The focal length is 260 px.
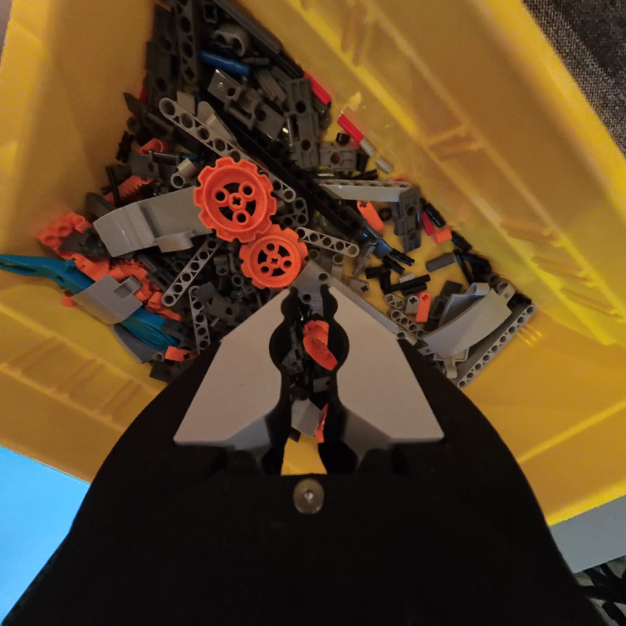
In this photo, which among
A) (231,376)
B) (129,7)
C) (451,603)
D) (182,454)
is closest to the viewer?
(451,603)

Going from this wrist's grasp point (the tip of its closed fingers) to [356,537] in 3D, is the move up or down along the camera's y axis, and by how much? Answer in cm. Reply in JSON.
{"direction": "down", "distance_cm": 5.1}

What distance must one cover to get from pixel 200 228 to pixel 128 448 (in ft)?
0.377

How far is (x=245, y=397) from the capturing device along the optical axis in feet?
0.244

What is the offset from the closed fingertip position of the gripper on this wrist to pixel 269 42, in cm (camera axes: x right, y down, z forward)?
(-1.8, -10.8, -3.5)

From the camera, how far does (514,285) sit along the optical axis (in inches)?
6.41

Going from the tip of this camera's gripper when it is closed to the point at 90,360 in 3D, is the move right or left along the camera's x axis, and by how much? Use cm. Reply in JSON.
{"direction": "left", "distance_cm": 12.7}

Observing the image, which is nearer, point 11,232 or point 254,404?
point 254,404

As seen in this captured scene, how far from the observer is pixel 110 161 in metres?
0.148

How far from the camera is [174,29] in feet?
0.390

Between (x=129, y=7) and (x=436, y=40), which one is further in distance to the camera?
(x=129, y=7)

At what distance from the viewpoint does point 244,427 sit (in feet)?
0.217

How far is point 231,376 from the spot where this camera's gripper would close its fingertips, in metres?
0.082

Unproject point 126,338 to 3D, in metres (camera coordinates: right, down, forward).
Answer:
(-0.120, 0.016, 0.169)

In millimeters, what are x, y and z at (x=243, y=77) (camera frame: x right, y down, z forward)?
(-33, -113, 126)

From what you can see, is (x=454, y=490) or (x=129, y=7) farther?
(x=129, y=7)

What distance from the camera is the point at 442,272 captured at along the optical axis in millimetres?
174

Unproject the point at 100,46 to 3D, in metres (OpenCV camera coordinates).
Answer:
(-0.088, -0.111, 0.109)

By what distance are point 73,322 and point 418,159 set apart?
0.691ft

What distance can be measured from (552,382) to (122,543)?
19.4 centimetres

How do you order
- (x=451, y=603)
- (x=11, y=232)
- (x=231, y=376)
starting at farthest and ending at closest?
(x=11, y=232) → (x=231, y=376) → (x=451, y=603)

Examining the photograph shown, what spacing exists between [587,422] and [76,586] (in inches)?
7.44

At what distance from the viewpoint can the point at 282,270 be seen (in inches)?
6.39

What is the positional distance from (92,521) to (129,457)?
1.2 cm

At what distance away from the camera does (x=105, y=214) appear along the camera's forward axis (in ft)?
0.477

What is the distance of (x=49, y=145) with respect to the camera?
0.384 feet

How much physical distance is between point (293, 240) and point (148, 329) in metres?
0.106
